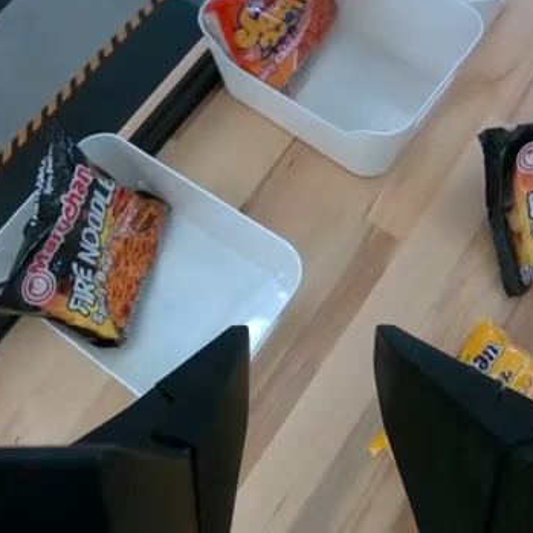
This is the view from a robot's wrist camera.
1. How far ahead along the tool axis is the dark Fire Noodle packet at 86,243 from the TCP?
0.23 meters.
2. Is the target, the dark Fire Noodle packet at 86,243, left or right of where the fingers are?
Left.
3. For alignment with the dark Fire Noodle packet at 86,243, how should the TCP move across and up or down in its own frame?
Left: 0.14 meters, down: 0.05 meters.
